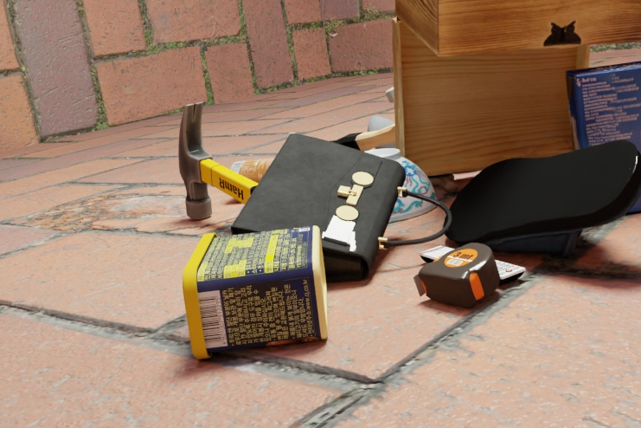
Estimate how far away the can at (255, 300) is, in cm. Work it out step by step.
Edge pixels: (183, 292), (326, 292)
Physical size ~ 12.1 cm
Apparent size = 326 - 183 = 143 px
Focal length ~ 790 px
Distance from the camera = focal length * physical size / apparent size = 790 * 12.1 / 143 = 66.8 cm
